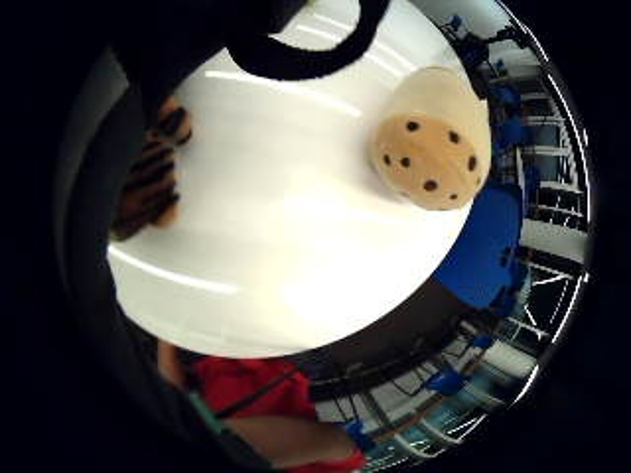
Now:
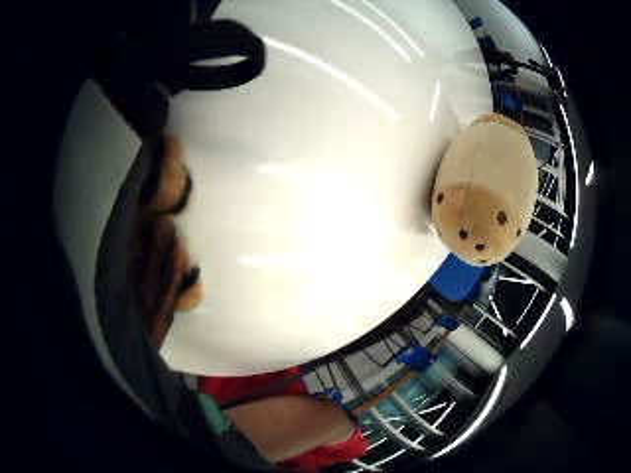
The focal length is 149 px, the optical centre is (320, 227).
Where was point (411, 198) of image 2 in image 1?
[341, 154]
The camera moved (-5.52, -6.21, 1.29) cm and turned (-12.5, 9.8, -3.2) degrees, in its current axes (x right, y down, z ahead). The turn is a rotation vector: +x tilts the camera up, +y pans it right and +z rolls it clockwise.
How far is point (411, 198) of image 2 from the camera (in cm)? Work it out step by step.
Match in image 1: (341, 154)
Lens distortion: too large to triangulate
Estimated depth ≈ 8.5 cm
